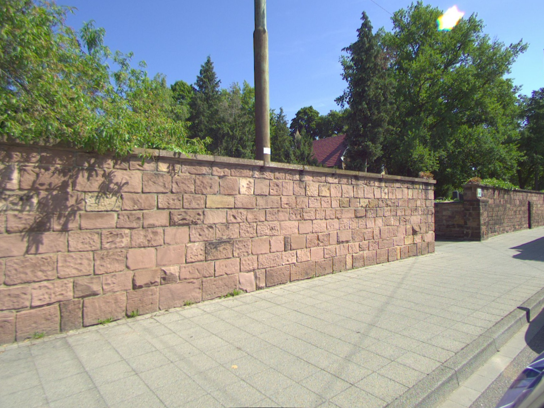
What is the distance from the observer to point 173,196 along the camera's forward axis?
14.2 ft

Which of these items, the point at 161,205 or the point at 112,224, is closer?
the point at 112,224

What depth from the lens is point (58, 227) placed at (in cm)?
347

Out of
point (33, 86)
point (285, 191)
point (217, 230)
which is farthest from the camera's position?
point (285, 191)

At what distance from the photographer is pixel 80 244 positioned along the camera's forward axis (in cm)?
361

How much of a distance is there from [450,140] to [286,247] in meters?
27.5

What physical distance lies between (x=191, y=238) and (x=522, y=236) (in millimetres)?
14161

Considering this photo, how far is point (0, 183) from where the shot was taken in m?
3.15

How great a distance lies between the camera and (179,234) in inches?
172

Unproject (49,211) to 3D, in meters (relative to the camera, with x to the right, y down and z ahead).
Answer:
(-2.28, 0.07, 3.43)

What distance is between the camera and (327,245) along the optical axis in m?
6.36

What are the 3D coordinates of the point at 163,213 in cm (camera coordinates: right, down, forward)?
(-137, 11, 422)

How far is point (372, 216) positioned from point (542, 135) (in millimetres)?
33347

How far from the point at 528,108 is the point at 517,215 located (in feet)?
72.0

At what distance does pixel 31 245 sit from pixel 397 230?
7.17 meters

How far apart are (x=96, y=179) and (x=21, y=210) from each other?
755mm

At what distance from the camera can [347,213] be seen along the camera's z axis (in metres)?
6.77

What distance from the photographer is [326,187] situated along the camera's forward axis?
636cm

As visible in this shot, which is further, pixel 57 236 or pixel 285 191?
pixel 285 191

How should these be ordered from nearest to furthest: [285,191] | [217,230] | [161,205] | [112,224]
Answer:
1. [112,224]
2. [161,205]
3. [217,230]
4. [285,191]

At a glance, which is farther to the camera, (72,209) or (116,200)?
(116,200)

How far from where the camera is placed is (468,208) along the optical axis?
12920 millimetres

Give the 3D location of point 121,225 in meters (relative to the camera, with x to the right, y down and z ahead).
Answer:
(-1.74, 0.24, 3.88)
